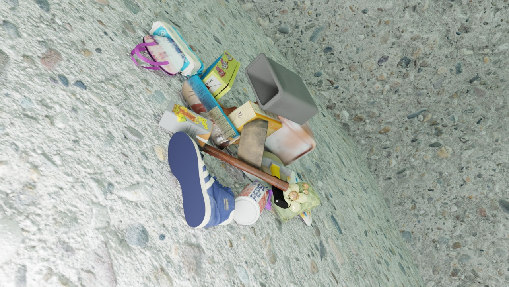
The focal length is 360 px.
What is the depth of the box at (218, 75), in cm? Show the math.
Opposite edges: (209, 91), (239, 62)
True size parallel to the image plane ≈ 14.0 cm
Apparent size = √((239 - 209)² + (91 - 62)²) = 42 px
Depth = focal length × true size / apparent size = 360 × 14.0 / 42 = 120.0 cm
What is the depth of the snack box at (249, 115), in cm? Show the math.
Opposite edges: (239, 132), (269, 112)
True size parallel to the image plane ≈ 12.0 cm
Apparent size = √((269 - 239)² + (132 - 112)²) = 36 px
Depth = focal length × true size / apparent size = 360 × 12.0 / 36 = 120.0 cm
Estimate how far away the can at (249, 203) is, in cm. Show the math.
Opposite edges: (261, 183), (238, 223)
True size parallel to the image plane ≈ 12.3 cm
Apparent size = √((261 - 238)² + (223 - 183)²) = 46 px
Depth = focal length × true size / apparent size = 360 × 12.3 / 46 = 96.3 cm
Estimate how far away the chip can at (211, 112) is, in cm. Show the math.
Opposite edges: (187, 79), (231, 144)
True size parallel to the image plane ≈ 23.2 cm
Apparent size = √((231 - 187)² + (144 - 79)²) = 78 px
Depth = focal length × true size / apparent size = 360 × 23.2 / 78 = 107.1 cm
